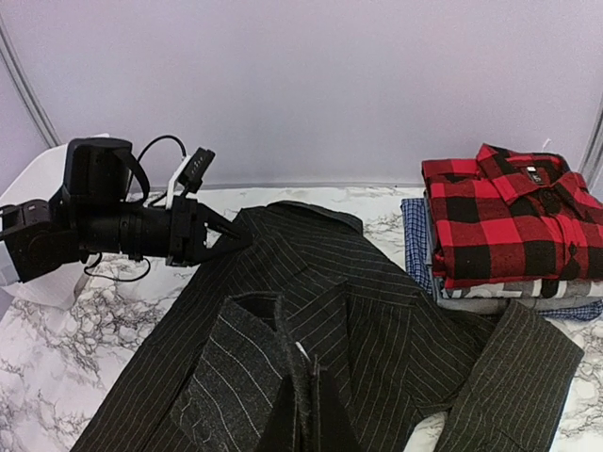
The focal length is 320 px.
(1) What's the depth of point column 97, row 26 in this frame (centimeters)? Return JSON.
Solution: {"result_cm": 44.8}
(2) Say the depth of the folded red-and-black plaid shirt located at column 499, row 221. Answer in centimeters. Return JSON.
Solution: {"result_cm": 30.4}
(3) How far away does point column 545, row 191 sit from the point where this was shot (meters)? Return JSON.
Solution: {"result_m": 0.306}
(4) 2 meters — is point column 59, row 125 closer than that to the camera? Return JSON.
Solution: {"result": true}
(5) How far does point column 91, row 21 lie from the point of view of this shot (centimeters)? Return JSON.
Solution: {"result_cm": 43.9}
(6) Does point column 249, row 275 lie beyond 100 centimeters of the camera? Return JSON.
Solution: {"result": false}
